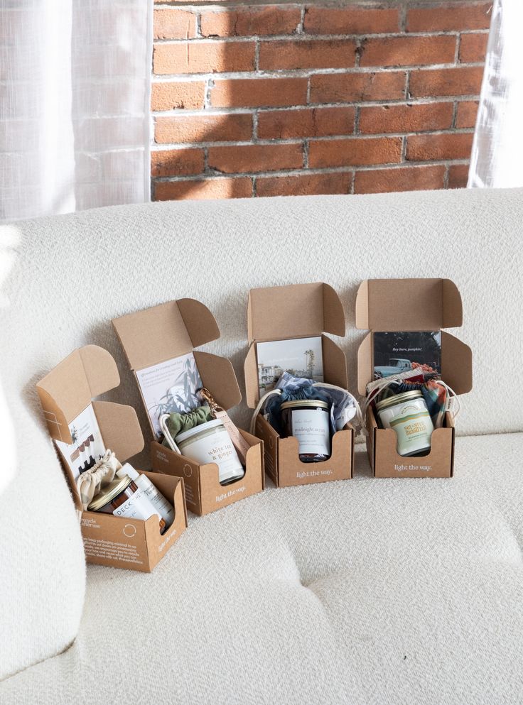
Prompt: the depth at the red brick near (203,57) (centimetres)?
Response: 194.3 cm

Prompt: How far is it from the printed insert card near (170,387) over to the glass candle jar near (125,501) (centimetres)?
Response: 22.5 cm

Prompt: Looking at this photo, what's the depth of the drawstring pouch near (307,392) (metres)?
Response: 1.551 m

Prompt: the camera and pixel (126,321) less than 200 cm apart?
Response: yes

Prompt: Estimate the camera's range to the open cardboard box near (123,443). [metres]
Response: 1.459 m

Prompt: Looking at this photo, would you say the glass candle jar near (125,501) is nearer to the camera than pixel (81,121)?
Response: yes

